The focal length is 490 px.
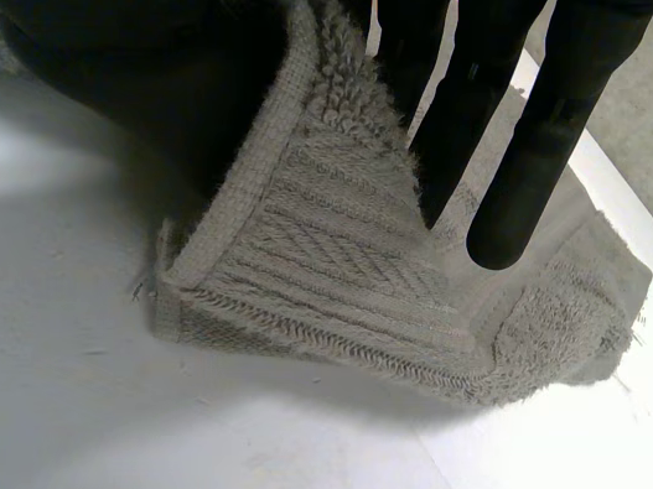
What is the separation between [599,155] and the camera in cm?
54.7

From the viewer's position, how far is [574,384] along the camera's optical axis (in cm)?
22.5

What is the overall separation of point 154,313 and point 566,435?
0.18 meters

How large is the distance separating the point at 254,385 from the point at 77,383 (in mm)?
41

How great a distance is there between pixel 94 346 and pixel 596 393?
9.04 inches

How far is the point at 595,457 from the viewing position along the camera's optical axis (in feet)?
0.67

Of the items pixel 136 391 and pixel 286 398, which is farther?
pixel 286 398

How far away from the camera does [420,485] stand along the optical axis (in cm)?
14.0

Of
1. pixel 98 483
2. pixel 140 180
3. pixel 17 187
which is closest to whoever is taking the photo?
pixel 98 483

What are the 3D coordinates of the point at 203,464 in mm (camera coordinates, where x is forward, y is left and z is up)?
(107, 27, -49)

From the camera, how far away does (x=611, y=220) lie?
0.42m

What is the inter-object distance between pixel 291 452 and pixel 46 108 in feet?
0.36

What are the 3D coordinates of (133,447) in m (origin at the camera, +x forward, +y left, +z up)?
(0.101, 0.040, -0.042)

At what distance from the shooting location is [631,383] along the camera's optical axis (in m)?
0.26

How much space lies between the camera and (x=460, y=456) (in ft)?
0.51

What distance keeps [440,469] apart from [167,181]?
0.12 metres

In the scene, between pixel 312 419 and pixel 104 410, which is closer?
pixel 104 410

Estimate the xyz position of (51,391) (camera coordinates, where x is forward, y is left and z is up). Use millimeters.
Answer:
(97, 54, -29)

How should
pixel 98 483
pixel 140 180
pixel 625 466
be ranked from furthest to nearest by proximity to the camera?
1. pixel 625 466
2. pixel 140 180
3. pixel 98 483

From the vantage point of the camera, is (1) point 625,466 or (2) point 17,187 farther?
(1) point 625,466

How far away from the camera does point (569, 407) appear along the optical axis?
21.2cm

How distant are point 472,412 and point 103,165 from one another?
143 millimetres

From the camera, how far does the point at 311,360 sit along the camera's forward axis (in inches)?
5.52
